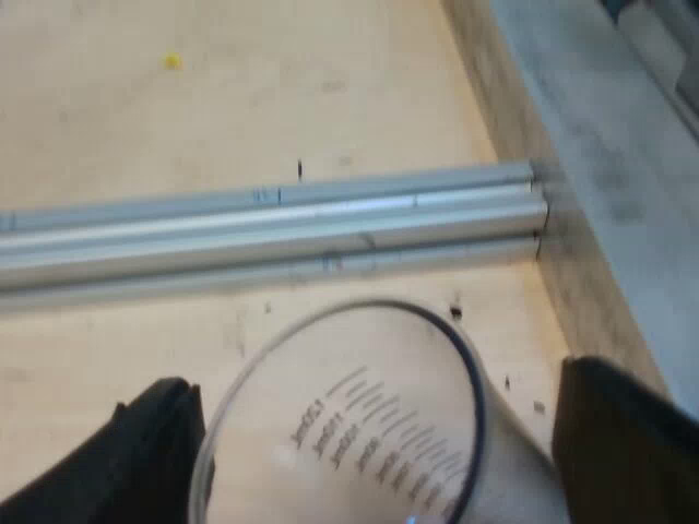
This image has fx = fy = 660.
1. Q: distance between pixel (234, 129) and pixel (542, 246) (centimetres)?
Roughly 16.2 cm in a straight line.
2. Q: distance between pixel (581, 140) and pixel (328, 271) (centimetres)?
Roughly 10.3 cm in a straight line.
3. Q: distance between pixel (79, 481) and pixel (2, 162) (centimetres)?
Roughly 27.9 cm in a straight line.
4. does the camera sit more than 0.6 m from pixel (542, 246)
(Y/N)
N
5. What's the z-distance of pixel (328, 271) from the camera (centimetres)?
25.5 cm from the camera.
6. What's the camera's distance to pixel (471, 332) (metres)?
That's 0.242 m.
